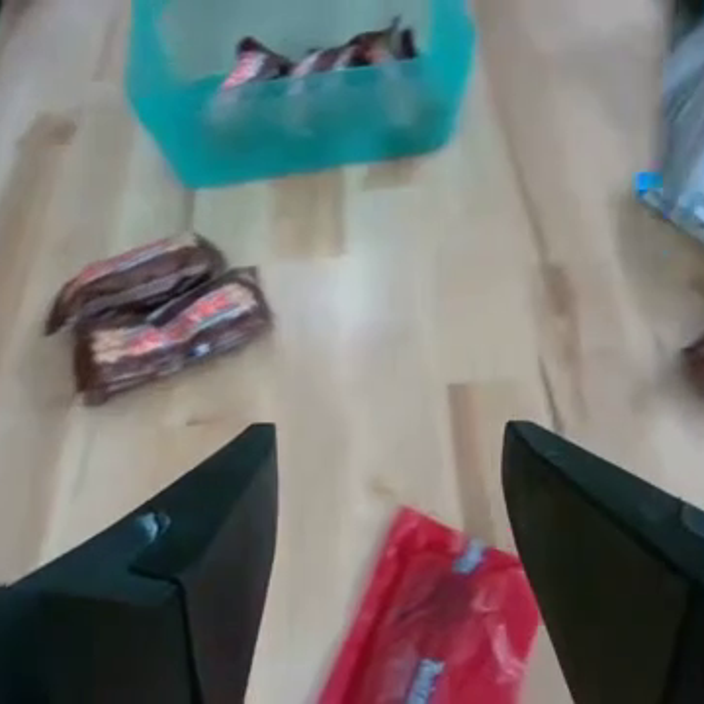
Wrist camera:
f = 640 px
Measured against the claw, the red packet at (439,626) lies right.
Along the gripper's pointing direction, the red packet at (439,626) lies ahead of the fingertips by 9 centimeters.
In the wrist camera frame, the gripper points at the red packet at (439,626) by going down.
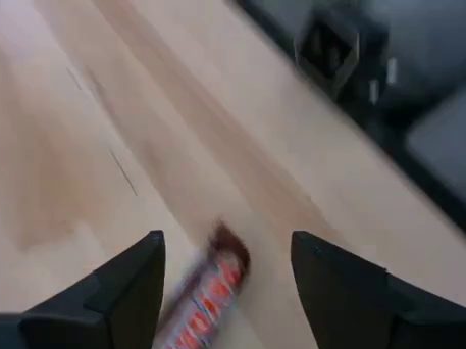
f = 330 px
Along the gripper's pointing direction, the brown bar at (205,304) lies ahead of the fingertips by 4 centimeters.
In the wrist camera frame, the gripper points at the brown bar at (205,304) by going down.
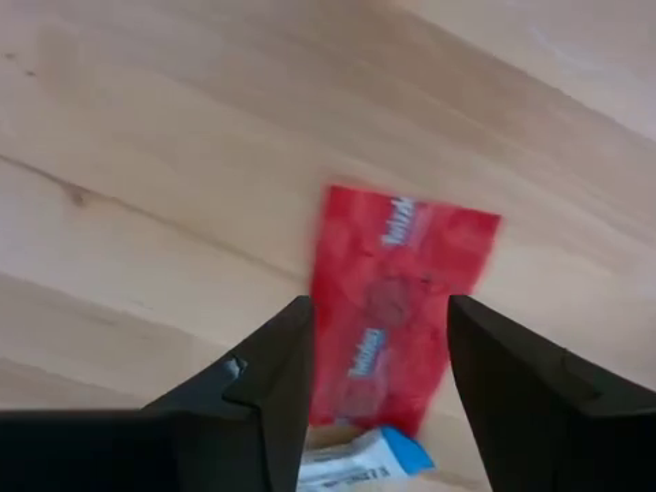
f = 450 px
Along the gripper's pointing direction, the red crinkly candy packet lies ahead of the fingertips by 5 centimeters.
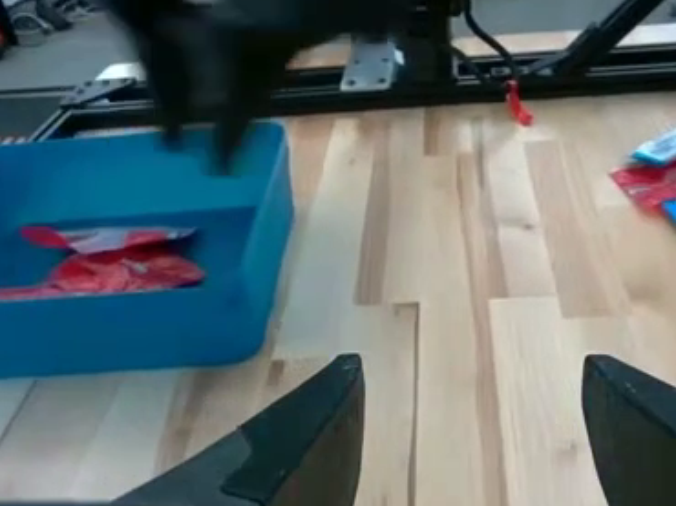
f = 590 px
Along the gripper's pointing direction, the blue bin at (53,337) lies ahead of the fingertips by 20 centimeters.
